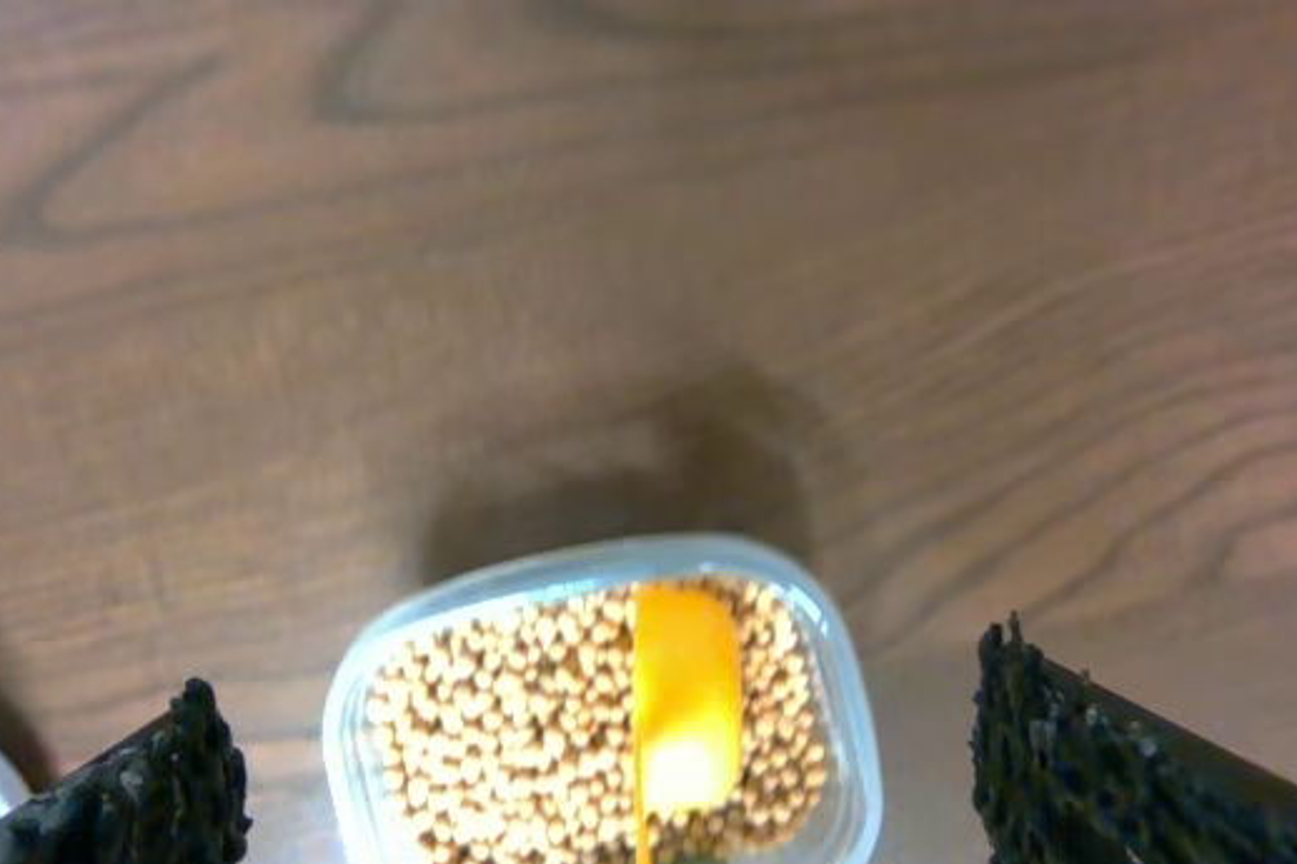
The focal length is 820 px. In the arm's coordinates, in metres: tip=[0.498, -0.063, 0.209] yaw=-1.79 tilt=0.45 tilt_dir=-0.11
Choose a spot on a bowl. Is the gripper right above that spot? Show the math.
Bowl: at (574, 564)
Where the gripper would land: (604, 573)
Gap right in the image: about -0.009 m
Gap up in the image: about 0.002 m
Image right, in the arm's axes = (cos(yaw), sin(yaw)) = (cos(-1.79), sin(-1.79)) = (-0.217, -0.976)
Image up, in the arm's axes = (-sin(yaw), cos(yaw)) = (0.976, -0.217)
Move = gap right * image right + gap up * image up = -0.009 * (-0.217, -0.976) + 0.002 * (0.976, -0.217) = (0.004, 0.008) m
Goal = tip + move = (0.498, -0.063) + (0.004, 0.008) = (0.502, -0.055) m
Distance to move = sqrt(0.004^2 + 0.008^2) = 0.009 m
Lined up (within 0.02 m)? 0.009 < 0.02, so yes
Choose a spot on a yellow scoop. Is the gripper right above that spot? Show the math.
Yellow scoop: at (687, 634)
Where the gripper would land: (604, 573)
Gap right in the image: about 0.024 m
Gap up in the image: about -0.015 m
Image right, in the arm's axes = (cos(yaw), sin(yaw)) = (cos(-1.79), sin(-1.79)) = (-0.217, -0.976)
Image up, in the arm's axes = (-sin(yaw), cos(yaw)) = (0.976, -0.217)
Move = gap right * image right + gap up * image up = 0.024 * (-0.217, -0.976) + (-0.015) * (0.976, -0.217) = (-0.020, -0.020) m
Goal = tip + move = (0.498, -0.063) + (-0.020, -0.020) = (0.478, -0.083) m
Distance to move = sqrt((-0.020)^2 + (-0.020)^2) = 0.028 m
Lined up (within 0.02 m)? 0.028 >= 0.02, so no
